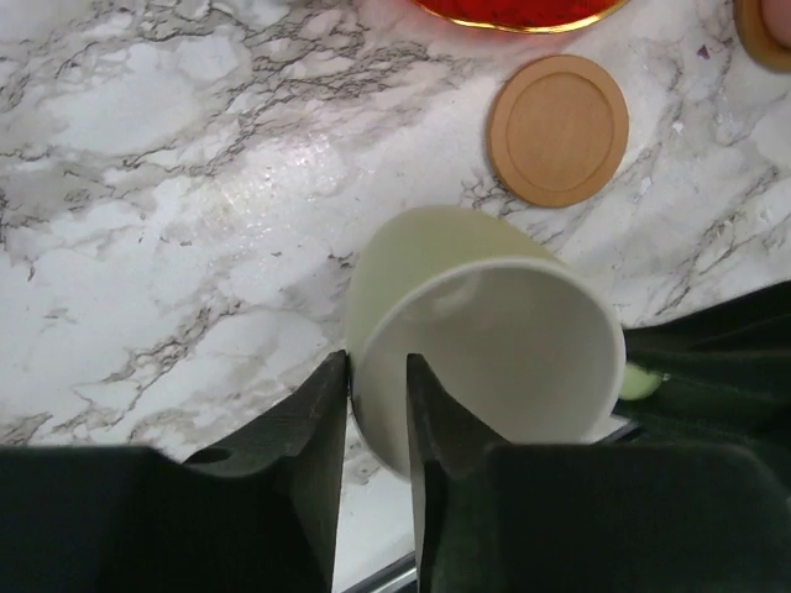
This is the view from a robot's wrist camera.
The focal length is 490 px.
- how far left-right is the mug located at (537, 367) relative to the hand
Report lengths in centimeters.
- For the mug located at (537, 367): 5.8 centimeters to the right.
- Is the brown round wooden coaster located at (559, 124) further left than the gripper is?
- No.
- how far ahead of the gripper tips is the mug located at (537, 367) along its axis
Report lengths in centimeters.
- 1.6 centimeters ahead.
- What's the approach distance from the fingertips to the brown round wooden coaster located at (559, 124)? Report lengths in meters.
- 0.192 meters.
